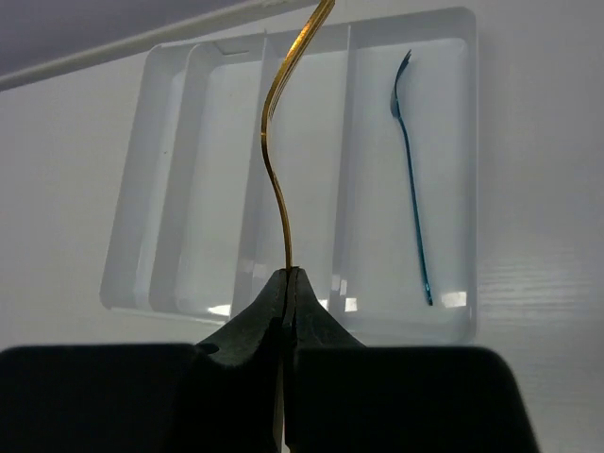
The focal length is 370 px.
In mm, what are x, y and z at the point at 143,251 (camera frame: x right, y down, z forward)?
(-168, 23, 390)

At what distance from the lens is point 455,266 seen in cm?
28.5

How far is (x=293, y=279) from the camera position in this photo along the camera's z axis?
13.1 cm

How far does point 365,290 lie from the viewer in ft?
0.99

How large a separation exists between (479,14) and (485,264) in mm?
220

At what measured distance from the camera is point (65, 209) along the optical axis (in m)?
0.44

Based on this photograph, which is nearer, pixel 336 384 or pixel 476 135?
pixel 336 384

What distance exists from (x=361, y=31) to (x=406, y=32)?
4.0 centimetres

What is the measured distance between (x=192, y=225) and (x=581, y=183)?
336mm

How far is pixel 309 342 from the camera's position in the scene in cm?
7.9

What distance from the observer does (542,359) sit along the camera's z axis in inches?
10.10

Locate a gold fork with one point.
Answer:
(265,137)

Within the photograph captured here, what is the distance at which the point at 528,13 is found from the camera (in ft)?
1.02

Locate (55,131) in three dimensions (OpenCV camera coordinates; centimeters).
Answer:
(-32.3, -12.7, 47.9)

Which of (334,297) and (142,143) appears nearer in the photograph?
(334,297)

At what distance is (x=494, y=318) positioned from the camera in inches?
10.65

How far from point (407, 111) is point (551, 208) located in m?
0.14

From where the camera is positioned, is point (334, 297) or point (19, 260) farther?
point (19, 260)
